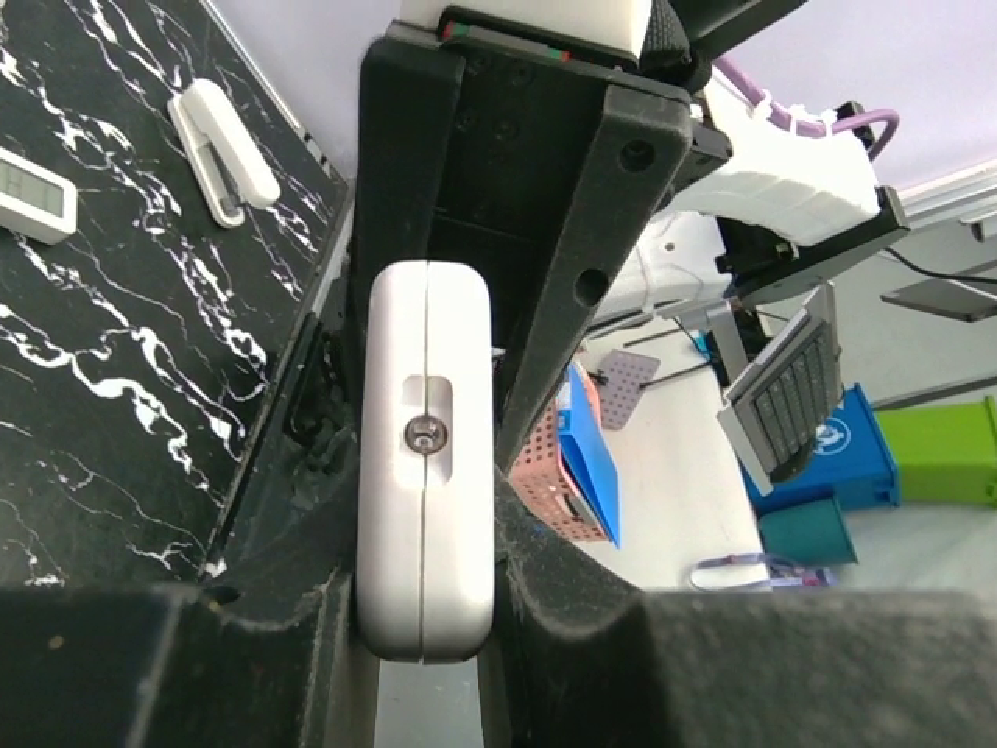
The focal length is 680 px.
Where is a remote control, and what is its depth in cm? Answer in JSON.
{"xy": [426, 468], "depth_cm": 8.1}
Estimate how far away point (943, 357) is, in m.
2.65
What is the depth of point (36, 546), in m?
0.33
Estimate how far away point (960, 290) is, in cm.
62.7
